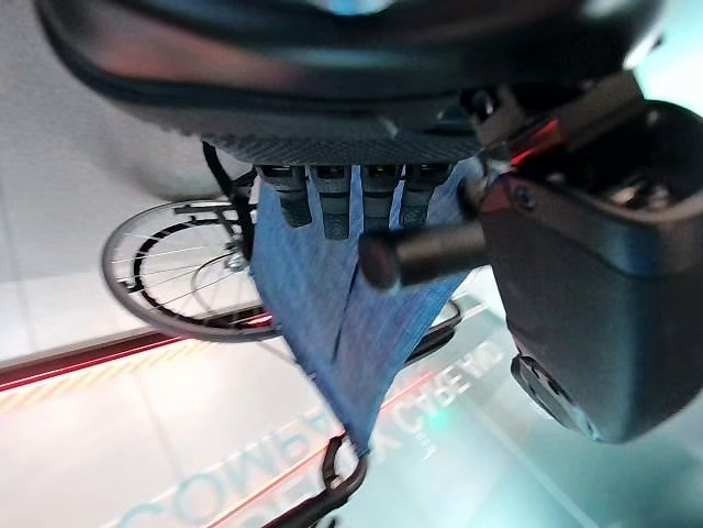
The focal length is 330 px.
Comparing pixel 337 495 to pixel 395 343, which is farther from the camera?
pixel 337 495

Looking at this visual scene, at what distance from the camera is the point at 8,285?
0.68 metres

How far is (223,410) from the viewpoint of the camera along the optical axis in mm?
1058

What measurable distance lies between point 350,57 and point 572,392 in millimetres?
69

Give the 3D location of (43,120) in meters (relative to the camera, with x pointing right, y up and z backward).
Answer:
(-0.554, 0.264, -0.554)

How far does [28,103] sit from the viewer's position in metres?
0.53

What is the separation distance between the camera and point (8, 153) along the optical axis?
0.55 metres

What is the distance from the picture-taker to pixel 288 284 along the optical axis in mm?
550

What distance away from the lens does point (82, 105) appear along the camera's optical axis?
578mm

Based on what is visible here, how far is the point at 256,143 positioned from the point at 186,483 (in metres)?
1.10

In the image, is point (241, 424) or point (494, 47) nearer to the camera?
point (494, 47)

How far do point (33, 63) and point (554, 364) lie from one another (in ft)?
2.58

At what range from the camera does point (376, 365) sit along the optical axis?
37.9 centimetres

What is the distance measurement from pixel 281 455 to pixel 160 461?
324 mm

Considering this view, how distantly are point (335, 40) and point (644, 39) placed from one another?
0.04 metres

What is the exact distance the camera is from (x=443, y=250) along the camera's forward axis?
0.17 meters

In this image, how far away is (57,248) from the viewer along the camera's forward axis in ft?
2.30

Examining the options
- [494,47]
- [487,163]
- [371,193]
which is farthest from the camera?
[487,163]

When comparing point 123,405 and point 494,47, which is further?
point 123,405

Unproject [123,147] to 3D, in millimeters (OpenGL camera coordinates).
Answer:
(-489, 255, -660)

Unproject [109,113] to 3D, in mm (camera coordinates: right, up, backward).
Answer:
(-483, 301, -614)

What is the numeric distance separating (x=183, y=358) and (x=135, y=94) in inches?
51.01

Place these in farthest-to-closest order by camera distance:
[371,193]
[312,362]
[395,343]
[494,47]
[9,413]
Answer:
1. [9,413]
2. [312,362]
3. [395,343]
4. [371,193]
5. [494,47]
